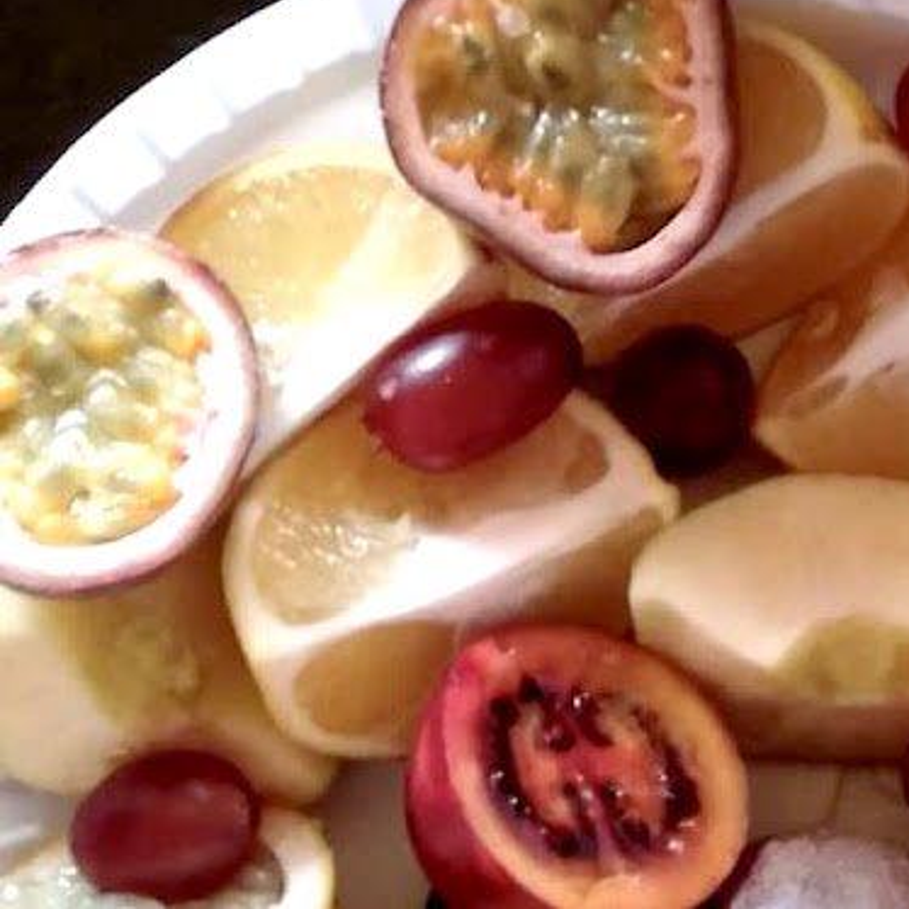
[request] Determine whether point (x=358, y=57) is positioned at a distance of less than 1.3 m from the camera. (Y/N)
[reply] Y
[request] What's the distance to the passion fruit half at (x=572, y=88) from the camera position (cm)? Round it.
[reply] 51 cm
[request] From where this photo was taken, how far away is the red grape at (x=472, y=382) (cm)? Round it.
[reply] 51 cm
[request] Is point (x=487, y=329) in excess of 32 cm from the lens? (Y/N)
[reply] Y
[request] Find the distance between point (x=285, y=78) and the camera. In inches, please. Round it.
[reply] 21 in
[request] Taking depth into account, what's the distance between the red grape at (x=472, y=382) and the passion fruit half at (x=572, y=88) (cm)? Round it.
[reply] 4 cm
